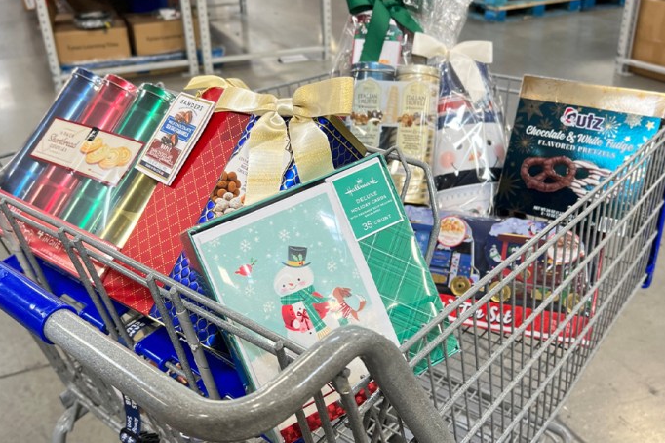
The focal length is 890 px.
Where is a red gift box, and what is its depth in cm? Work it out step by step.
Pixel: (177, 207)
Edges: (121, 301), (232, 113)
Size in the image = sqrt((232 - 121)^2 + (301 - 113)^2) = 218 px
Actual size ≈ 23.9 cm
Distance = focal length * actual size / size in the image = 890 * 23.9 / 218 = 97.6 cm
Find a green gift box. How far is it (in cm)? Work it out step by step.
Pixel: (320, 264)
Edges: (191, 262), (427, 266)
Size in the image = sqrt((427 - 191)^2 + (266 - 262)^2) = 236 px
Actual size ≈ 22.9 cm
Distance = focal length * actual size / size in the image = 890 * 22.9 / 236 = 86.4 cm
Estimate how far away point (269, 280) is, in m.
0.851
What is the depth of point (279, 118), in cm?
96.1
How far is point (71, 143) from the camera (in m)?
1.054
